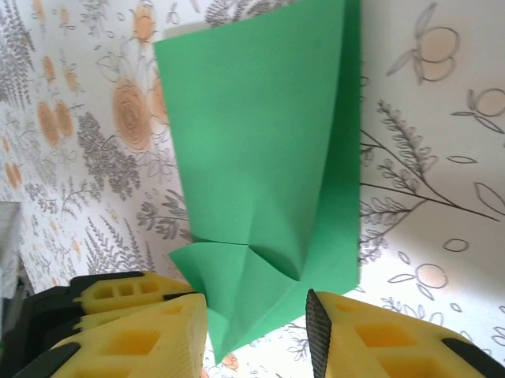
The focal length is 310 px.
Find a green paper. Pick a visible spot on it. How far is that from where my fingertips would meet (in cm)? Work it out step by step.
Where the fingertips would meet: at (258, 305), depth ≈ 9.3 cm
Green paper: at (262, 90), depth ≈ 11.8 cm
Ahead = object depth - fingertip depth = 11.8 - 9.3 = 2.5 cm
Right of the fingertips ≈ 0.2 cm
Down from the fingertips ≈ -7.3 cm
Distance = √(ahead² + right² + down²) = √(2.5² + 0.2² + (-7.3)²) = 7.7 cm
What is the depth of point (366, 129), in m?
0.099
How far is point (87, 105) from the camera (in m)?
0.218
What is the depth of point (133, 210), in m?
0.218
